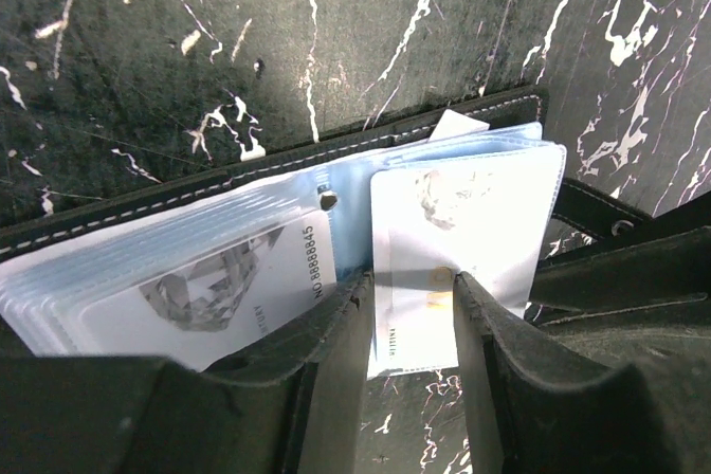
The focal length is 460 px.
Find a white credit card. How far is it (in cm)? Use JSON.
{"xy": [461, 210], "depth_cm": 13.3}
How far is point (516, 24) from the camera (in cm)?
13.0
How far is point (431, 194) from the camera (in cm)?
12.8
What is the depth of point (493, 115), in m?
0.14
